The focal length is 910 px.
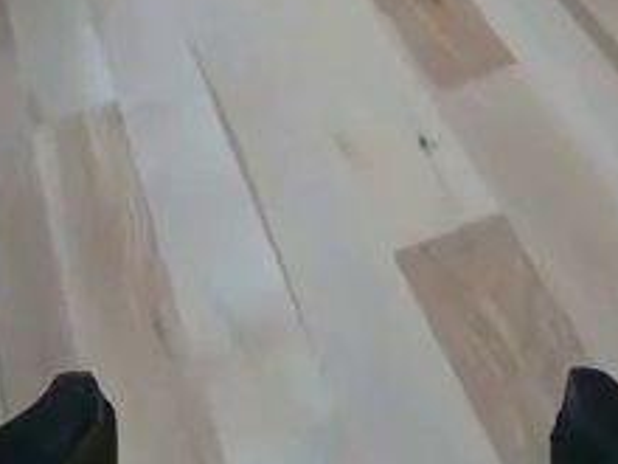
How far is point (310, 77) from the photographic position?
17.28 inches

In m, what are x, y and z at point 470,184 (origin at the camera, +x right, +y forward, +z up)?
(0.066, 0.383, 0.019)

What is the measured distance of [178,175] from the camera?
1.357 feet

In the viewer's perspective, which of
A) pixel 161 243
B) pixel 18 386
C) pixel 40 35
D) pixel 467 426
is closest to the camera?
pixel 467 426

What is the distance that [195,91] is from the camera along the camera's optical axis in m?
0.446

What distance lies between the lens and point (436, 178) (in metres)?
0.388

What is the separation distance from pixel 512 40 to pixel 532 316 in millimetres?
150

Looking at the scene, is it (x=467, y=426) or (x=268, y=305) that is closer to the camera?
(x=467, y=426)

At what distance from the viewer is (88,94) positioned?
458 millimetres

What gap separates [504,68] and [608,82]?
0.045 m

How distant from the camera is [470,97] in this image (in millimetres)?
414

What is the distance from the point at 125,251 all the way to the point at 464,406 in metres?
0.160

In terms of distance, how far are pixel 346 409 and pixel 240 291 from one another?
70 mm

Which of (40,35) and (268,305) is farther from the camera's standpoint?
(40,35)

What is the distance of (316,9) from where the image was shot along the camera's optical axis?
46.9 centimetres

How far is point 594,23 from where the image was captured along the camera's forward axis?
0.431 m

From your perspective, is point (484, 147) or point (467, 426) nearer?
point (467, 426)

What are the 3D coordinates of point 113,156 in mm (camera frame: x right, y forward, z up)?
(-93, 428, 36)

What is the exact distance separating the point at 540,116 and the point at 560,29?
5.6 cm

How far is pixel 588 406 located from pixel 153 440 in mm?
256

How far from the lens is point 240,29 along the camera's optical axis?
1.543ft

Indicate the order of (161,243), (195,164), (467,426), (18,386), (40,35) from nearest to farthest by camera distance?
(467,426), (18,386), (161,243), (195,164), (40,35)

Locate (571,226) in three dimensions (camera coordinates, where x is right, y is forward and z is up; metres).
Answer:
(0.102, 0.362, 0.002)
